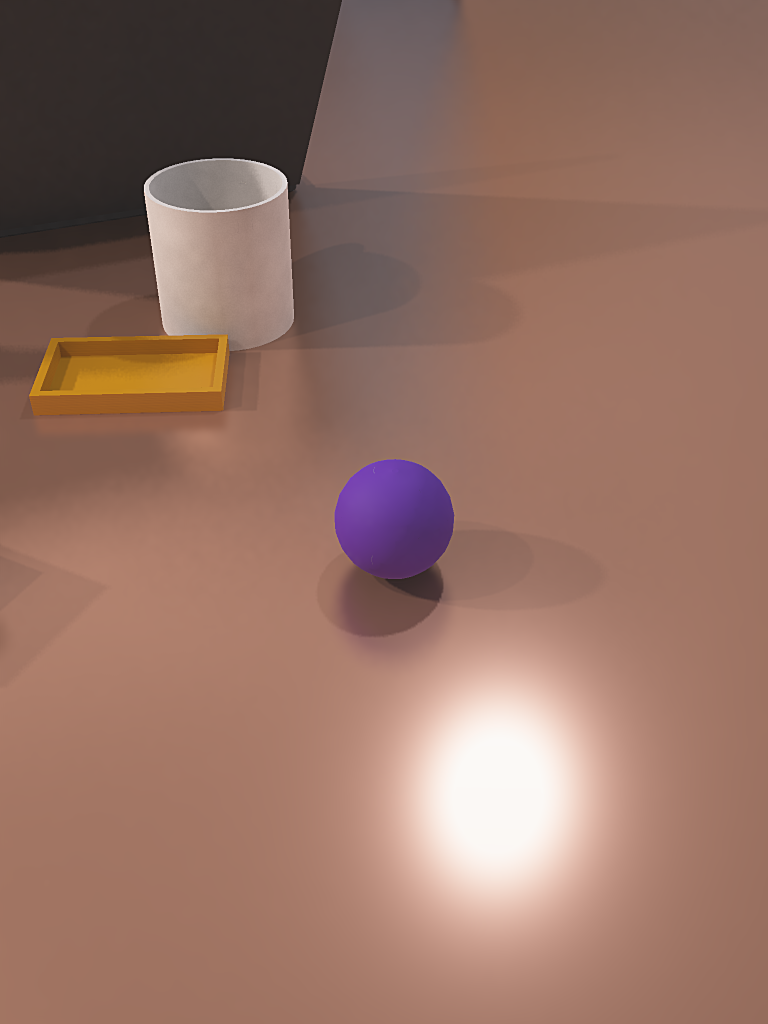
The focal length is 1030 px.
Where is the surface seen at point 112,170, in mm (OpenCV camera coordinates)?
(-204, -256, 770)

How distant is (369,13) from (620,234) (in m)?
0.717

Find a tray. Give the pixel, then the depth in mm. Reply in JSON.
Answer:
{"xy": [132, 375], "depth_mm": 634}

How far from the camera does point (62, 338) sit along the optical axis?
2.124 feet

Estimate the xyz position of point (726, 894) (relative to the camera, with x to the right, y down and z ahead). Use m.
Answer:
(0.123, 0.137, 0.369)

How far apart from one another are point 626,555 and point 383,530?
0.434 feet

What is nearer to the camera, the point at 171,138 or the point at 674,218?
the point at 171,138

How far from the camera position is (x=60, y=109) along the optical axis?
0.695 m

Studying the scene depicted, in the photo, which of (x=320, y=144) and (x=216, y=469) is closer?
(x=216, y=469)

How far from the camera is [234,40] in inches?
27.26

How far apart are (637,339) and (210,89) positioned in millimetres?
348

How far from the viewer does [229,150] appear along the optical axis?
796mm

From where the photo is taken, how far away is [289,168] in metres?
0.843

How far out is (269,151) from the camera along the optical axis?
32.04 inches

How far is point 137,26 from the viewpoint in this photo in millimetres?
653

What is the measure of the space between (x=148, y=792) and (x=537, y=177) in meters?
0.683

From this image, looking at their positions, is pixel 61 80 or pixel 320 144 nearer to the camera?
pixel 61 80

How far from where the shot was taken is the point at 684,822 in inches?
15.42
